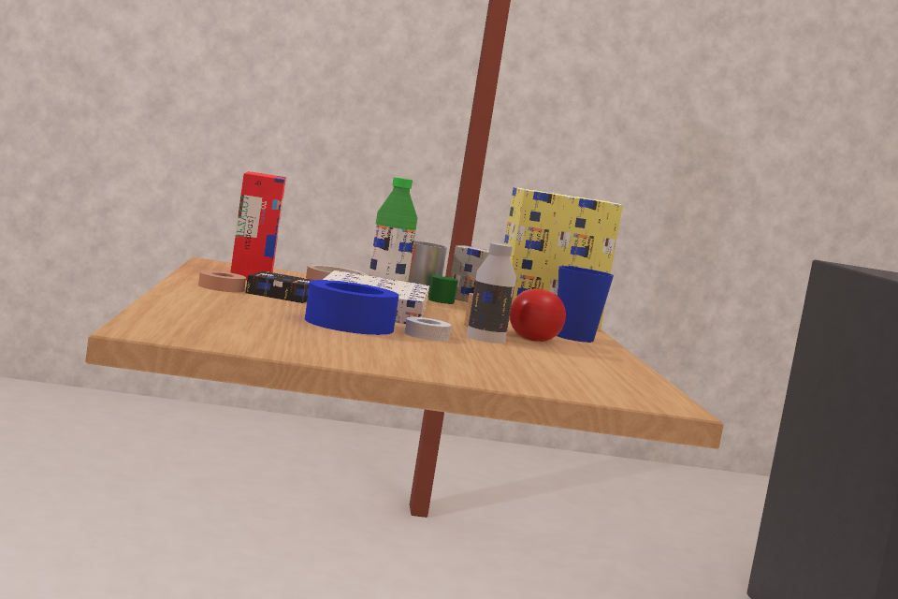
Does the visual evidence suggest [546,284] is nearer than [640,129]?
Yes

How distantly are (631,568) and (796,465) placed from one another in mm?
567

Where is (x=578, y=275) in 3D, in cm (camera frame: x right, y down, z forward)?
(18.4, -3.4, 165.1)

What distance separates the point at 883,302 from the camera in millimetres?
2638

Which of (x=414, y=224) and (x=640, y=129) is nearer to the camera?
(x=414, y=224)

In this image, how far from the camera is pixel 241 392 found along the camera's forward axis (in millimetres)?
4338

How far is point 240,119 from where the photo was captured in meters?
4.198

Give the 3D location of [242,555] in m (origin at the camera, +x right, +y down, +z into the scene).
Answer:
(-0.511, 0.634, 2.879)

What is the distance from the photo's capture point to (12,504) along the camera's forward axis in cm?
297.3

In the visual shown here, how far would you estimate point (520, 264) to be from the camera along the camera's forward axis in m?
1.773

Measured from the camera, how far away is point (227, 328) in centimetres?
133.5

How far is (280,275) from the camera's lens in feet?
5.481

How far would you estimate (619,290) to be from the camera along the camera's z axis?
14.534 ft

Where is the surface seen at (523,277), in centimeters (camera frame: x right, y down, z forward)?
(11.4, -3.4, 177.7)

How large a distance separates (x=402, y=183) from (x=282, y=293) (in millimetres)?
284

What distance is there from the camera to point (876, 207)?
4.486m

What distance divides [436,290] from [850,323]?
4.455 ft

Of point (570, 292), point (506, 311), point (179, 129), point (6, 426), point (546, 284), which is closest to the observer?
point (506, 311)

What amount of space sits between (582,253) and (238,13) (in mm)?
2710

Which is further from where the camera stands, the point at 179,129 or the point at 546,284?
the point at 179,129

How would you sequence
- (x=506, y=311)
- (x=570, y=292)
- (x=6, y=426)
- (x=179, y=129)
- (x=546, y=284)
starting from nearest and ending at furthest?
1. (x=506, y=311)
2. (x=570, y=292)
3. (x=546, y=284)
4. (x=6, y=426)
5. (x=179, y=129)

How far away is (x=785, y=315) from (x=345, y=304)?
3397 mm

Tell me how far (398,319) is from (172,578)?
4.508 ft
